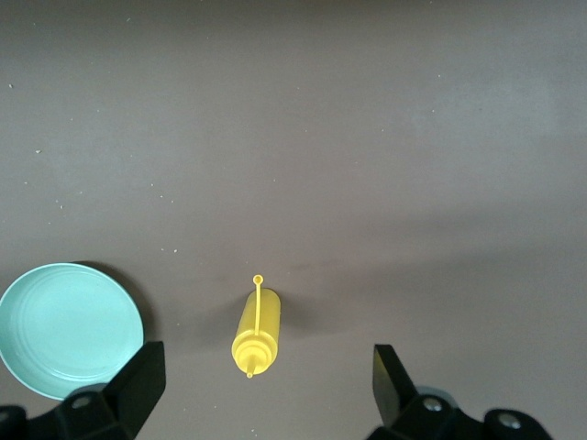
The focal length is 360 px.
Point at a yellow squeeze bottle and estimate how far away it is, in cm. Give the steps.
Position in the image: (258, 334)
Opposite edges: (239, 322), (278, 334)
Size in the image = sqrt((278 - 239)^2 + (334 - 322)^2) = 41 px
Actual size: about 4.4 cm
Distance from the camera = focal length * actual size / size in the image = 360 * 4.4 / 41 = 38.6 cm
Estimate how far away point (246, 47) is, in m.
0.46
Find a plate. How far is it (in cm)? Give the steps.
Position in the image: (71, 324)
Opposite edges: (17, 378), (110, 278)
Size in the image = sqrt((110 - 17)^2 + (378 - 278)^2) = 137 px
Actual size: about 19.0 cm
Distance from the camera = focal length * actual size / size in the image = 360 * 19.0 / 137 = 49.9 cm
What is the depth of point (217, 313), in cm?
50.5
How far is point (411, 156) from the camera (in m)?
0.48
